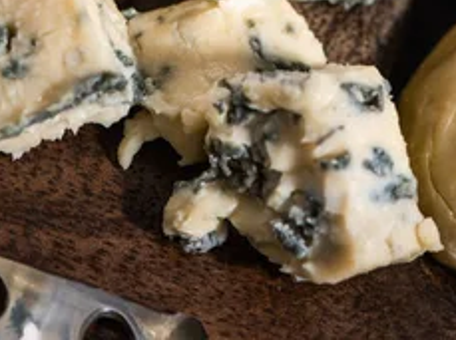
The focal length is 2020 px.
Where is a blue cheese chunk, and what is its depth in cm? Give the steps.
Position in the image: (307, 175)
Edge pixels: (208, 154), (435, 225)
Size in pixels = sqrt((435 - 208)^2 + (225 - 154)^2) = 238 px
Actual size ≈ 2.2 cm
Distance from the camera = focal length * actual size / size in pixels = 2020 * 2.2 / 238 = 18.7 cm
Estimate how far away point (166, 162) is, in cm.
19.9
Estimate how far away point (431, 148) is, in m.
0.203
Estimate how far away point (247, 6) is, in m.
0.197
